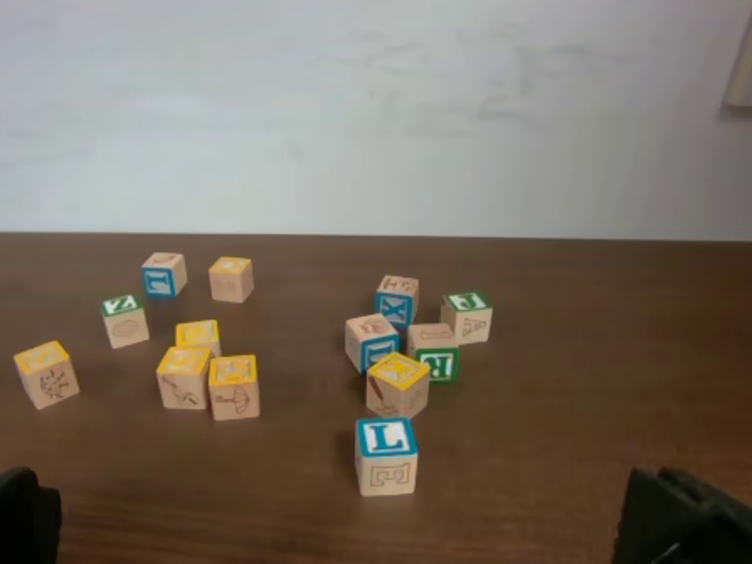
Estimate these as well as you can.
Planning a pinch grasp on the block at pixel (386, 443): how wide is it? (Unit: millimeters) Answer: 32 millimeters.
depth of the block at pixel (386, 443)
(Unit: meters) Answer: 0.299 meters.
